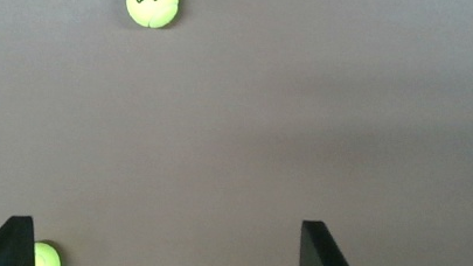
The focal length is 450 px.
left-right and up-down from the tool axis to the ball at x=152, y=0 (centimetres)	4.7 to the left / 12.0 up
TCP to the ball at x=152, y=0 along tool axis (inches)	16.9
